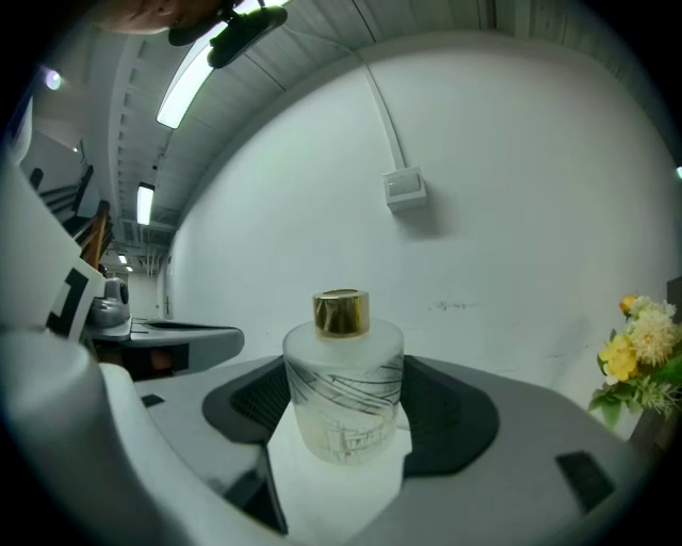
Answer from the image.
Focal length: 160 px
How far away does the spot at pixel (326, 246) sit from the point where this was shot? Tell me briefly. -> Estimated at 44.3 cm.
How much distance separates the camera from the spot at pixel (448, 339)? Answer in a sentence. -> The depth is 29.0 cm.
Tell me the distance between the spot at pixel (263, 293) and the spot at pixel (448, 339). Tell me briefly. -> Roughly 59.0 cm in a straight line.
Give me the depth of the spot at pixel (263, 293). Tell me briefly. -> Approximately 56.4 cm.
